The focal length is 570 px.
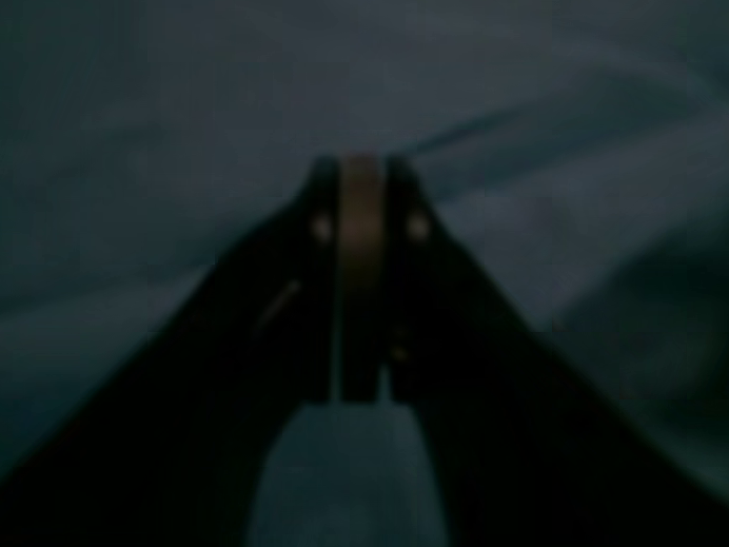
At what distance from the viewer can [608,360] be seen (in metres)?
0.147

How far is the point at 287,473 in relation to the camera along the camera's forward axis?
16.3cm

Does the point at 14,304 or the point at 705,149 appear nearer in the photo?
the point at 705,149

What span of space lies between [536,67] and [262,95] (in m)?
0.071

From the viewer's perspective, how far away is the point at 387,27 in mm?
144

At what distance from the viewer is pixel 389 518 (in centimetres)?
16.0

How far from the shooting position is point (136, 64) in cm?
15.4

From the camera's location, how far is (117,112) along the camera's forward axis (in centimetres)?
15.7

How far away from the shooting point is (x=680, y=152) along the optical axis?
0.139m

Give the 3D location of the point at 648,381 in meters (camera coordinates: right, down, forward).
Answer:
(0.072, 0.027, 0.146)

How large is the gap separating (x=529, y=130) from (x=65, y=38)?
0.425 feet

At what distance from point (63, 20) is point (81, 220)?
0.184 ft

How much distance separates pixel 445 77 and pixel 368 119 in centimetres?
2.2

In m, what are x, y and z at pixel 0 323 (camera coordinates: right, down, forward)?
(-0.108, 0.015, 0.169)

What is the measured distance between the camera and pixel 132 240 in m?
0.161

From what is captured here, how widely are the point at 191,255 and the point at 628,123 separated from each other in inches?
4.69

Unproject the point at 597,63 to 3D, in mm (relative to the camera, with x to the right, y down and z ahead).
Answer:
(57, -52, 139)

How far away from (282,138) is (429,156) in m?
0.039

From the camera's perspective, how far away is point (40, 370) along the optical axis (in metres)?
0.169
